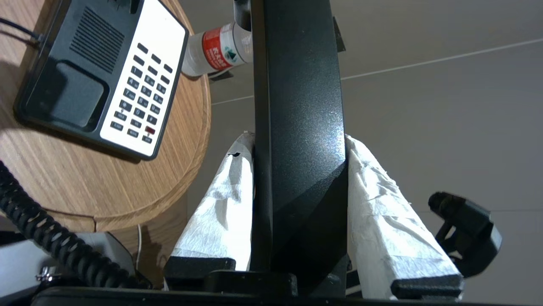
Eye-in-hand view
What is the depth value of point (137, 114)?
I'd say 33.7 cm.

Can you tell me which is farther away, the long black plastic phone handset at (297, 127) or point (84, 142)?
Point (84, 142), by depth.

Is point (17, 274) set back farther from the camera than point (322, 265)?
Yes.

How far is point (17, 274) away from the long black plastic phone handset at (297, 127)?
68.5 cm

